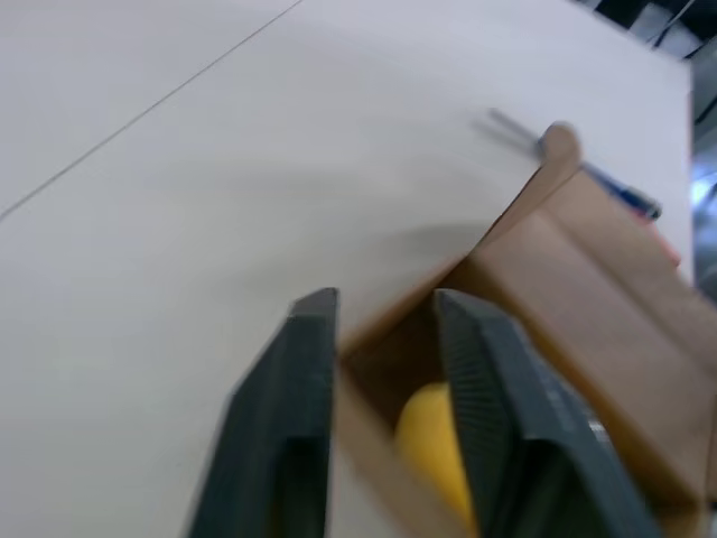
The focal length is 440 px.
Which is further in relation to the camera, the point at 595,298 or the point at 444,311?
the point at 595,298

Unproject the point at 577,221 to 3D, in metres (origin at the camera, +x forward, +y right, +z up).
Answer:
(0.233, 0.116, 0.026)

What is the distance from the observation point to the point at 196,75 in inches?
11.22

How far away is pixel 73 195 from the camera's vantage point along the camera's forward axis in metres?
0.22

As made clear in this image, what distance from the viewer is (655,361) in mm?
202

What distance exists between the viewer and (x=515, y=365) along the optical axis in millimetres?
65

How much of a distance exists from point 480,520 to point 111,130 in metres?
0.26

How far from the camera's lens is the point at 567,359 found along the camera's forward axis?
187 millimetres

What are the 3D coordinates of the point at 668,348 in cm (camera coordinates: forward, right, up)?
(20.9, 14.8, -3.7)

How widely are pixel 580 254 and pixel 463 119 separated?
0.16 m

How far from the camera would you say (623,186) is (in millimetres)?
348

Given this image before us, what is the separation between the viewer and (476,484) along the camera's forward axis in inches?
2.73

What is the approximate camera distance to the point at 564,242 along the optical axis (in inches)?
8.67

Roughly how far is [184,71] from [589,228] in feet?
0.86

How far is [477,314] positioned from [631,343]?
163 mm

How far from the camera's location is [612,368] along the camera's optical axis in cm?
18.9

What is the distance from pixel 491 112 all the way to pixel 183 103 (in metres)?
0.23

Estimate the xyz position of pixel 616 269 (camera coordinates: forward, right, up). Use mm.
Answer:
(222, 131, 0)
